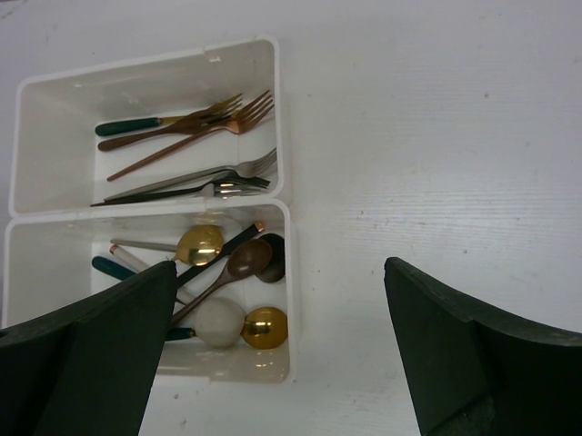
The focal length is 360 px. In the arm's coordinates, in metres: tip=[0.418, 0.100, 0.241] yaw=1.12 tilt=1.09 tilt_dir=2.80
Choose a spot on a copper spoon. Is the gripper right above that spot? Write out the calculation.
Copper spoon: pixel (249, 259)
Going straight down, the gripper lands at: (334, 281)
Gap right in the picture ~ -0.075 m
Gap up in the picture ~ 0.022 m
Picture right, in the arm's axes = (cos(yaw), sin(yaw)) = (cos(1.12), sin(1.12)) = (0.436, 0.900)
Picture up, in the arm's axes = (-sin(yaw), cos(yaw)) = (-0.900, 0.436)
Move = gap right * picture right + gap up * picture up = -0.075 * (0.436, 0.900) + 0.022 * (-0.900, 0.436) = (-0.052, -0.058) m
Target = tip + move = (0.418, 0.100) + (-0.052, -0.058) = (0.366, 0.042) m
Distance to move = sqrt((-0.052)**2 + (-0.058)**2) = 0.078 m
Lined up (within 0.02 m)? 0.078 >= 0.02, so no
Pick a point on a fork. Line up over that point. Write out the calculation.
Fork: pixel (251, 168)
Going straight down, the gripper lands at: (334, 281)
Gap right in the picture ~ -0.079 m
Gap up in the picture ~ 0.117 m
Picture right, in the arm's axes = (cos(yaw), sin(yaw)) = (cos(1.12), sin(1.12)) = (0.436, 0.900)
Picture up, in the arm's axes = (-sin(yaw), cos(yaw)) = (-0.900, 0.436)
Move = gap right * picture right + gap up * picture up = -0.079 * (0.436, 0.900) + 0.117 * (-0.900, 0.436) = (-0.140, -0.020) m
Target = tip + move = (0.418, 0.100) + (-0.140, -0.020) = (0.278, 0.080) m
Distance to move = sqrt((-0.140)**2 + (-0.020)**2) = 0.141 m
Already lined up (within 0.02 m)? 0.141 >= 0.02, so no
